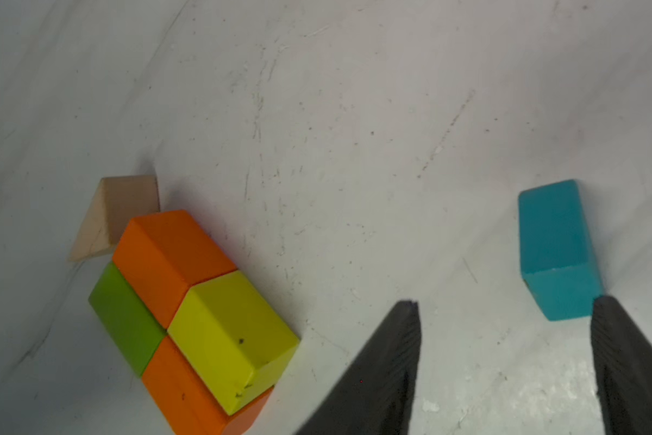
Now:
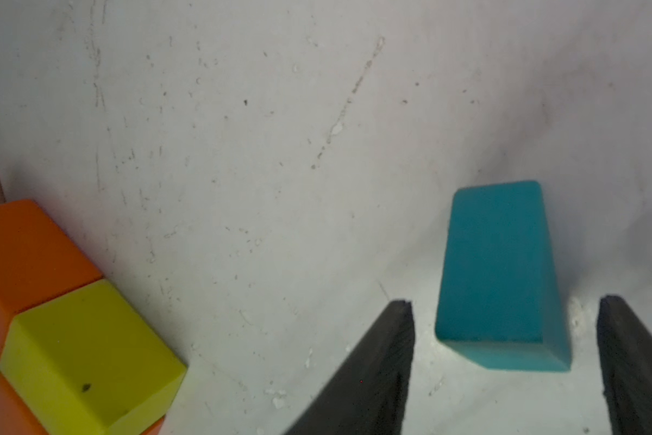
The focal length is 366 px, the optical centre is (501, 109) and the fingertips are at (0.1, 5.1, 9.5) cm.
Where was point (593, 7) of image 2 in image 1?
[608, 71]
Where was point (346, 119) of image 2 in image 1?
[445, 143]
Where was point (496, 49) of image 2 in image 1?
[549, 97]
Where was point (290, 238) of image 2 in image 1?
[397, 229]
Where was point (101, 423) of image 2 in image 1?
[252, 366]
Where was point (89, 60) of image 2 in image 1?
[253, 106]
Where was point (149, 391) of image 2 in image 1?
[280, 351]
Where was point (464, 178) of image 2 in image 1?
[527, 181]
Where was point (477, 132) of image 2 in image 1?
[536, 150]
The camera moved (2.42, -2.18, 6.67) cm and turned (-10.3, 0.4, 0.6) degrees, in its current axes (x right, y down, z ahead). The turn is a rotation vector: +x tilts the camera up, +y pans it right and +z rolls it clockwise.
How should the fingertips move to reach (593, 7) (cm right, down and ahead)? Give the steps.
Match in image 1: (608, 71)
Lens distortion: small, but non-square pixels can throw off triangulation
Estimated depth ≈ 10.6 cm
Right of the camera ≈ 2.7 cm
Down from the camera ≈ -2.8 cm
Offset = (right, down, depth) - fingertips = (2.7, -2.8, 10.6) - (0.1, 5.1, 9.5) = (2.6, -7.9, 1.1) cm
Between the fingers? no
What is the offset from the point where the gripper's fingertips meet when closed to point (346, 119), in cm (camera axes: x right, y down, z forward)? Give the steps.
Match in image 1: (445, 143)
Lens distortion: small
With the camera's turn undone = (445, 143) rotated by (10.3, -0.4, -0.6) degrees = (442, 78)
Shift in x = 442 - 346 = 96 px
Pixels from centre = 442 - 501 = -59 px
Depth = (focal length * move right - pixels from centre * move ahead) / shift = (366 * 2.42 - (-59) * 6.67) / 96 = (885.72 - (-393.53)) / 96 = 1279.25 / 96 = 13.3 cm
Right of the camera = (x - centre x) * depth / focal length = (346 - 501) * 13.3 / 366 = -5.6 cm
Down from the camera = (y - centre y) * depth / focal length = (119 - 109) * 13.3 / 366 = 0.4 cm
Offset = (right, down, depth) - fingertips = (-5.6, 0.4, 13.3) - (0.1, 5.1, 9.5) = (-5.7, -4.7, 3.8) cm
Between the fingers? no
